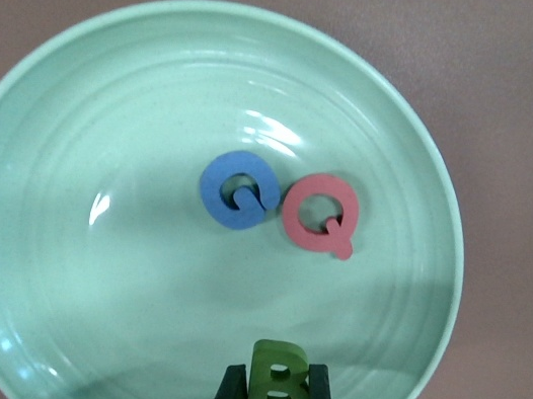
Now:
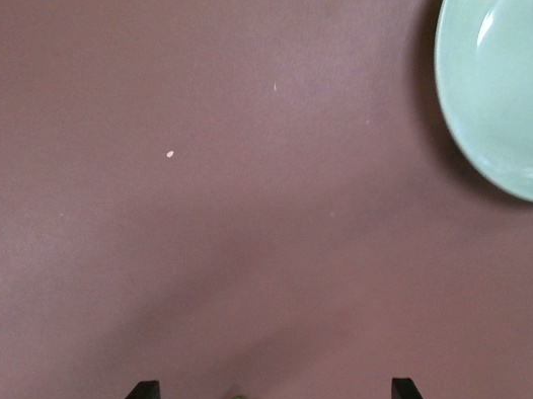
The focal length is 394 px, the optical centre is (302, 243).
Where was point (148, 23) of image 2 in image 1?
out of view
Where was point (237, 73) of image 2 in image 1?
out of view
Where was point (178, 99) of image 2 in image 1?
out of view
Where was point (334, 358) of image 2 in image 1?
out of view
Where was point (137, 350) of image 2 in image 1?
out of view
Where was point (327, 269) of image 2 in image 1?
out of view
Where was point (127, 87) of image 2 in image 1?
out of view
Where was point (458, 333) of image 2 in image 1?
out of view
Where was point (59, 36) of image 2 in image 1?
out of view
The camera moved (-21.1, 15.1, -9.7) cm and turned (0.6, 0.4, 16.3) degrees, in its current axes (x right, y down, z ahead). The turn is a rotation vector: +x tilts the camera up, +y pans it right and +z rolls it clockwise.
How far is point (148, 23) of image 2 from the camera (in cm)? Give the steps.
Same point in image 1: out of view, so can't triangulate
Depth by eye: about 24.0 cm
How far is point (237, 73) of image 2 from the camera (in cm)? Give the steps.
Same point in image 1: out of view, so can't triangulate
Depth by eye: about 25.1 cm
